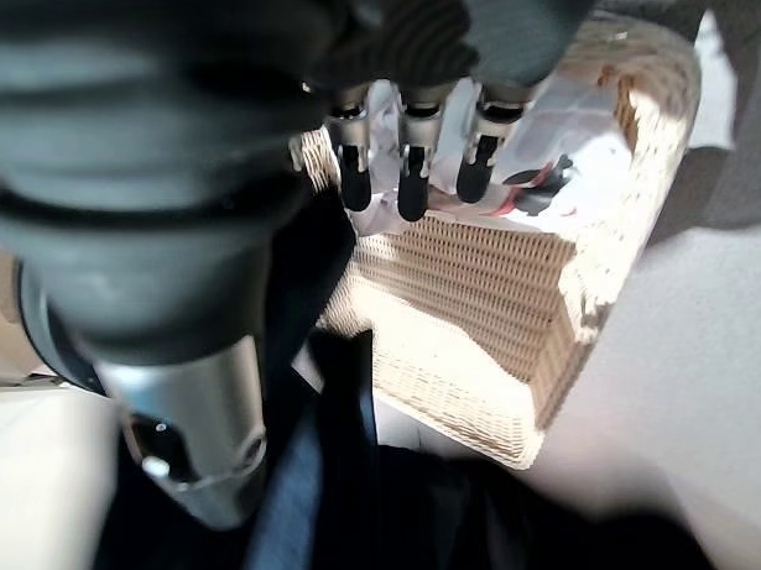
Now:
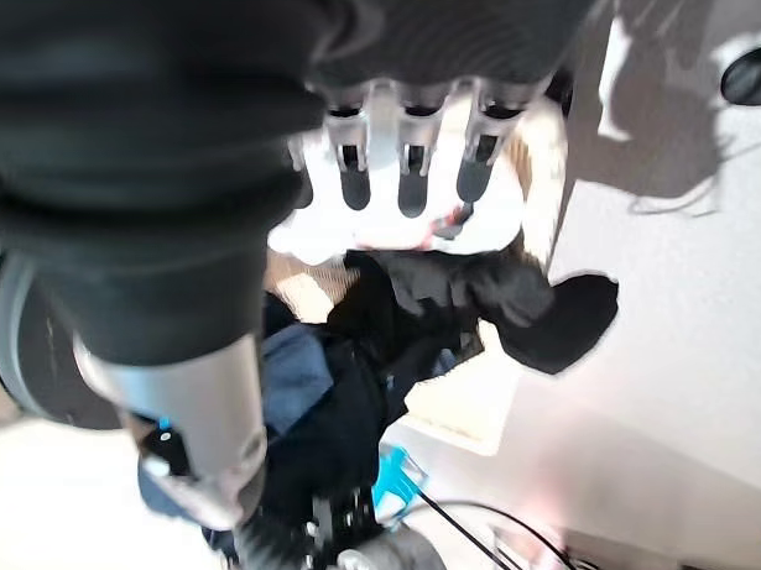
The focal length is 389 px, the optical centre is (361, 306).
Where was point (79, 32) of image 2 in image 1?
on the gripper
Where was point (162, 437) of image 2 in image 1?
on the gripper
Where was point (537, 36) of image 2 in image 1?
on the gripper
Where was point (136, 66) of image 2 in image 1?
on the gripper
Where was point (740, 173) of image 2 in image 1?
out of view
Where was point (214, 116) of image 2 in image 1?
on the gripper
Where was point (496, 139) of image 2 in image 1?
on the gripper
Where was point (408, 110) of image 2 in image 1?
on the gripper
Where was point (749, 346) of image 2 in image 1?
out of view
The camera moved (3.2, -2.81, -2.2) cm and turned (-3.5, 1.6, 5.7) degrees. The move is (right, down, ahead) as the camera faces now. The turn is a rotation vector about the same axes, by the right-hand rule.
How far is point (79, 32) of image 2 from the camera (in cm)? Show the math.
In image 1: it moves with the camera, so can't triangulate
Depth ≈ 4.0 cm
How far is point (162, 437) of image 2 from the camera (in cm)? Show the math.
In image 1: it moves with the camera, so can't triangulate
Depth ≈ 9.3 cm
